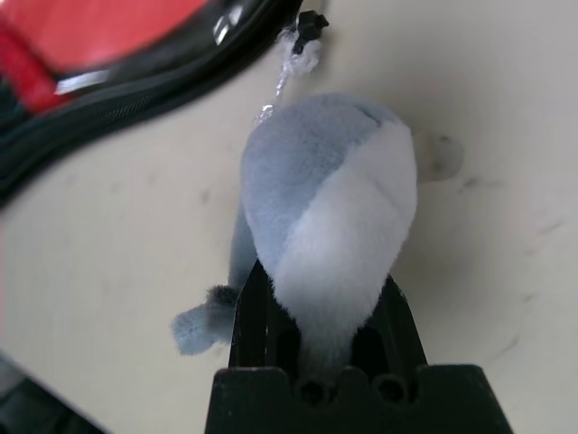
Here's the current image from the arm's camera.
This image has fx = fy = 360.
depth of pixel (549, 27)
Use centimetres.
I'd say 13.9 centimetres.
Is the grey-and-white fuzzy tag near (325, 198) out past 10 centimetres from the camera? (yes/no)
no
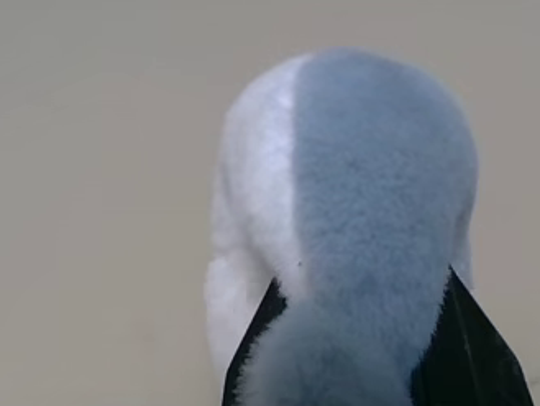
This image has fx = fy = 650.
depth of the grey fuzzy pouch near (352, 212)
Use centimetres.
I'd say 8.3 centimetres.
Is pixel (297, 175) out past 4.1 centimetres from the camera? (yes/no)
yes
